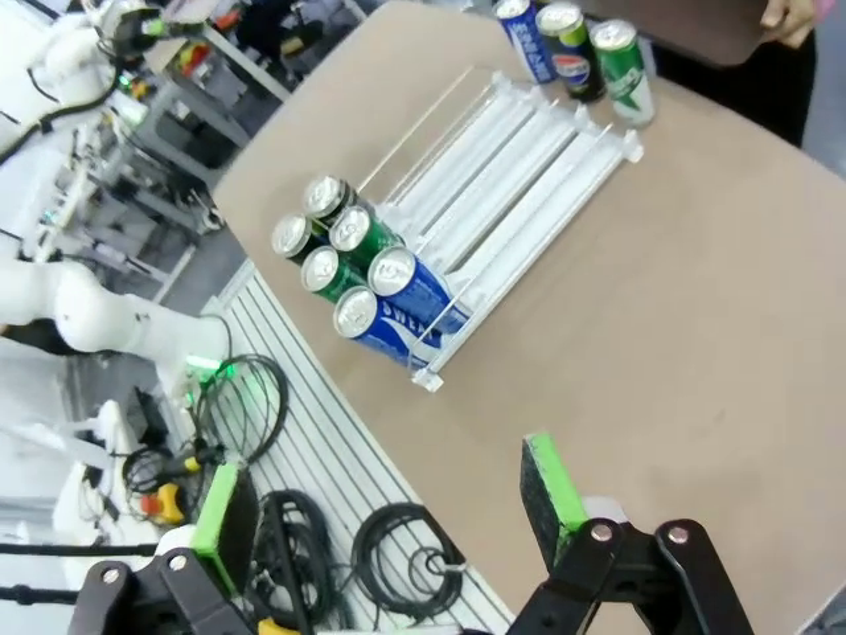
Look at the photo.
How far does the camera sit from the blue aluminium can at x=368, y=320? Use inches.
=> 17.3
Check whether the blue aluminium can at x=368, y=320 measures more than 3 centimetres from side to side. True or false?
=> true
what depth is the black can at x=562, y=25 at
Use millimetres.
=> 447
